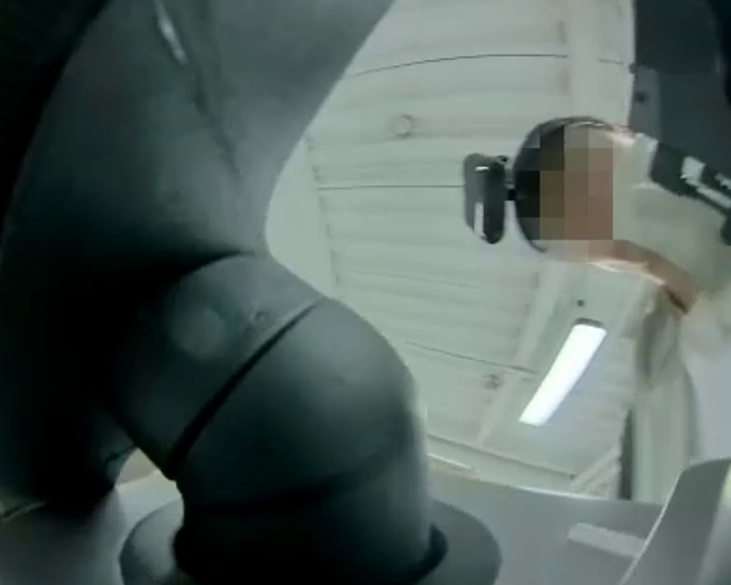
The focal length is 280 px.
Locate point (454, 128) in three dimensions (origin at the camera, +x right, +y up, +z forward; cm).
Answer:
(53.8, 93.7, 155.1)

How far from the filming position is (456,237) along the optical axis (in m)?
1.932

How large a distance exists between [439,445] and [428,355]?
1.363 metres

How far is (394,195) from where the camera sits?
194.5 cm

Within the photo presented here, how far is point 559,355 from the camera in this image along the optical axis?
1.992 metres

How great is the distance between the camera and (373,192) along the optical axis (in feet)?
6.520

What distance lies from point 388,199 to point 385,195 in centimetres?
3.7

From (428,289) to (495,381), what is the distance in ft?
3.494

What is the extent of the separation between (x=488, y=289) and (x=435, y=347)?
2.540 ft

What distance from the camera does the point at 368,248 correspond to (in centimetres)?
227.9

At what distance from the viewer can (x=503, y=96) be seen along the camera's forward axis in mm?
1350

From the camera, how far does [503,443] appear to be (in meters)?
2.826

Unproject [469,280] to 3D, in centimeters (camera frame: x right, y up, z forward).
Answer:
(75.0, 9.2, 206.3)

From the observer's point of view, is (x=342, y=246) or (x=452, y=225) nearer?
(x=452, y=225)

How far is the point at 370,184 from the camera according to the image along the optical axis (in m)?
1.960

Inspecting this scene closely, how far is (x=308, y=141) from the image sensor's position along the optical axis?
6.298 feet

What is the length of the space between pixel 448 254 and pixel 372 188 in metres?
0.702

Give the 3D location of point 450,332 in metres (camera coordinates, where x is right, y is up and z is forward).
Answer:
(0.723, -0.330, 2.398)

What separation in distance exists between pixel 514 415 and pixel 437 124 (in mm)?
2526
